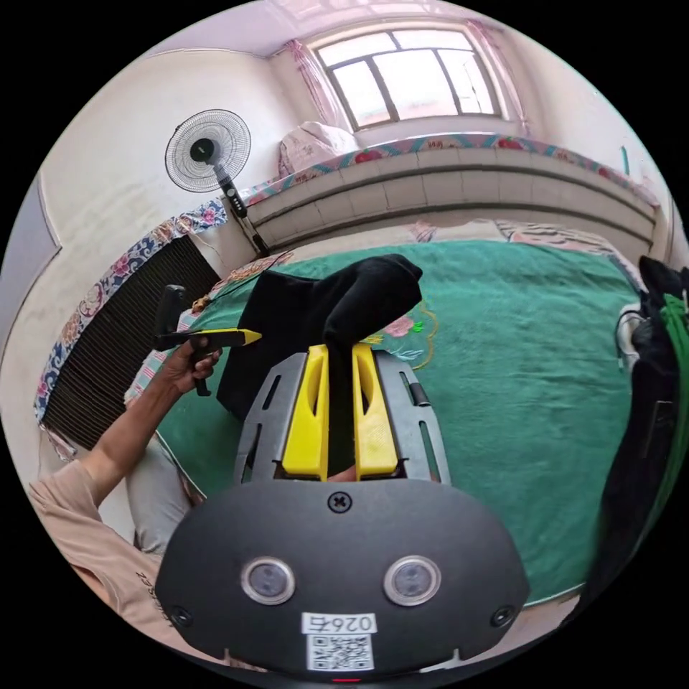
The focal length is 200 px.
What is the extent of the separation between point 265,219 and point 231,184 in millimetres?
1164

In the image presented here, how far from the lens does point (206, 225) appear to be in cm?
263.7

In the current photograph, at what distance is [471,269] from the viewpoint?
40.03 inches

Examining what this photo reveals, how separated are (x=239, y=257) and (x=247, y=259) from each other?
0.21m

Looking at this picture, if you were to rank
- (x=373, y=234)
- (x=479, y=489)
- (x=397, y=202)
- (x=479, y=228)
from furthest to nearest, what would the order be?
(x=397, y=202)
(x=373, y=234)
(x=479, y=228)
(x=479, y=489)

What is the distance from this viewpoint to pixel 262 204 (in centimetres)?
299.8

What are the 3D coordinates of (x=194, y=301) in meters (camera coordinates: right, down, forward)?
(-2.252, -0.749, 2.510)

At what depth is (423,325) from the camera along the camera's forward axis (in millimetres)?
916

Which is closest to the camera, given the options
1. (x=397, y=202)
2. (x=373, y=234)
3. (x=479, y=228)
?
(x=479, y=228)

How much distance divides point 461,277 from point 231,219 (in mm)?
4246

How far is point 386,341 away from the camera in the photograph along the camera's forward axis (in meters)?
0.94

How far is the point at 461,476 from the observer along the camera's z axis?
1.645ft

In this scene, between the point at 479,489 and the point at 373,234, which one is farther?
the point at 373,234

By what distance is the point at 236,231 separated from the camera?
10.909ft

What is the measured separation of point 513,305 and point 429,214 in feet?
8.51

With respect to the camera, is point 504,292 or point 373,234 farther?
point 373,234

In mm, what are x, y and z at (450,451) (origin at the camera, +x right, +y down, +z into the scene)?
(354, 332, 563)

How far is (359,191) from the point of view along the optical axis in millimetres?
2563

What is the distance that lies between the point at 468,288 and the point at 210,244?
3913 millimetres

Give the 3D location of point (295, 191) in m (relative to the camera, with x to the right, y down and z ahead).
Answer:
(-0.816, -2.700, 2.734)

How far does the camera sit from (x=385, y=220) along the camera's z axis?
9.212 feet

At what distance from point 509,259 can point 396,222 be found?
7.167 ft

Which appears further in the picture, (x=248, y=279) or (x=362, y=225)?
(x=362, y=225)
